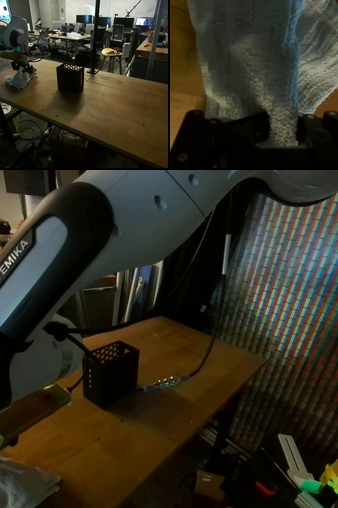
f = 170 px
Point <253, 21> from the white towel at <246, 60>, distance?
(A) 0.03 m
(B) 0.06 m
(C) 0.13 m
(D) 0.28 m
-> A
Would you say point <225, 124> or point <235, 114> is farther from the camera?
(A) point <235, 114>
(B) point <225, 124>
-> A
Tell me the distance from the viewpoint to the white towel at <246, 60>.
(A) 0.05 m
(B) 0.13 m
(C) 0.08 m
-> B
